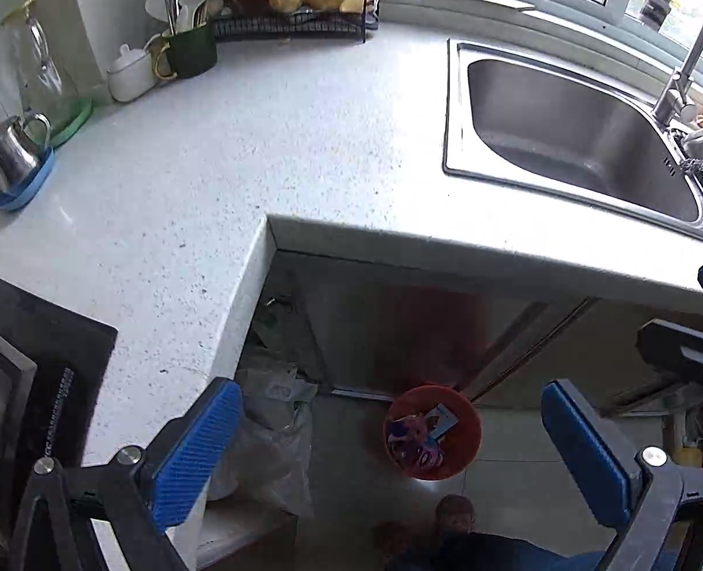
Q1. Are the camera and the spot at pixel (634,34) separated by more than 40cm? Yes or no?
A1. yes

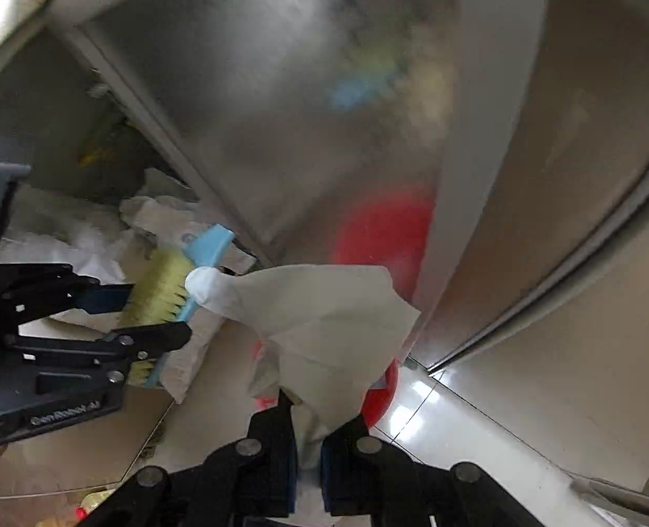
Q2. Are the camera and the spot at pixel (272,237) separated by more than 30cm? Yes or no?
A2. yes

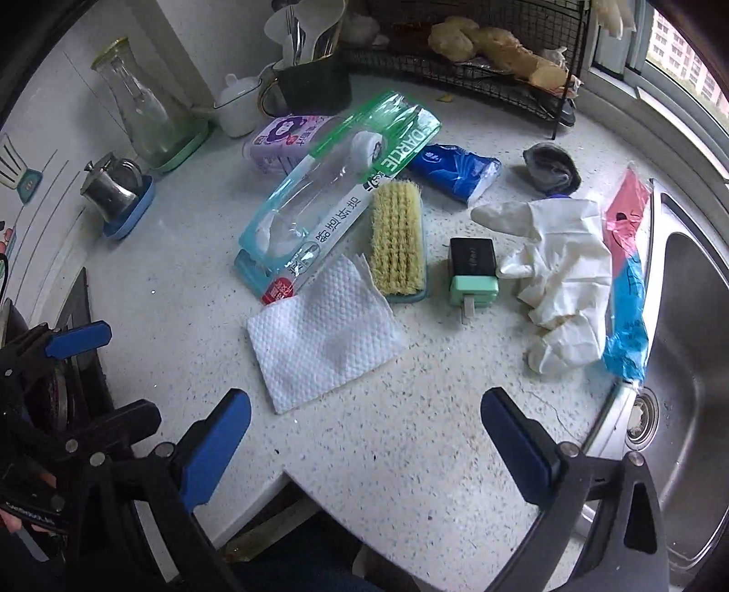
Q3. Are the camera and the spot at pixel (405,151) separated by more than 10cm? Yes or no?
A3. yes

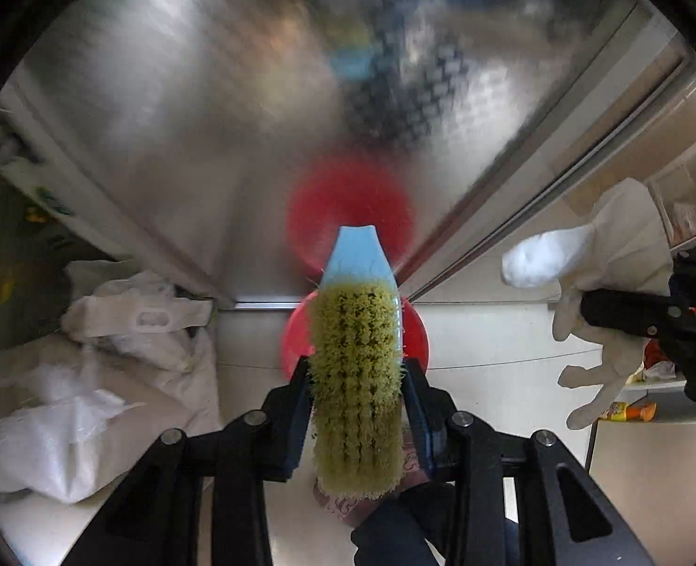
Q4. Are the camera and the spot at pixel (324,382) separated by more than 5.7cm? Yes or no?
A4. yes

